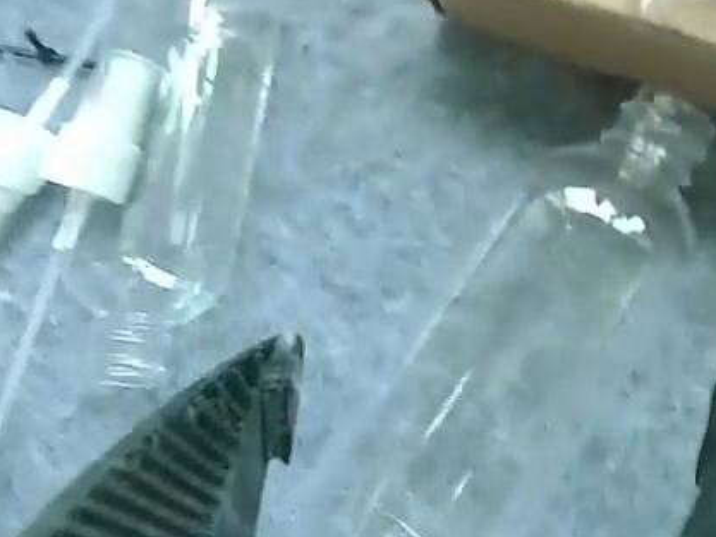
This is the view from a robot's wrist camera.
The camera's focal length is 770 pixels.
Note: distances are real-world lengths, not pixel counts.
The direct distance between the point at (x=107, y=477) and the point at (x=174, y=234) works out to 13.0 centimetres.
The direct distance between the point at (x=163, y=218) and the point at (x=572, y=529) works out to 13.2 centimetres.
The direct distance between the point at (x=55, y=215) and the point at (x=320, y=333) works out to 9.5 centimetres.
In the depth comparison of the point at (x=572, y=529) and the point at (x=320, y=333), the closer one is the point at (x=572, y=529).
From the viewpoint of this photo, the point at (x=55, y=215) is 23.3 centimetres away.
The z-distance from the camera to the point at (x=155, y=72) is 22.1 centimetres.
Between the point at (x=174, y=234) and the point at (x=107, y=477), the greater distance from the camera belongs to the point at (x=174, y=234).
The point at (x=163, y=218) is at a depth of 21.9 centimetres.
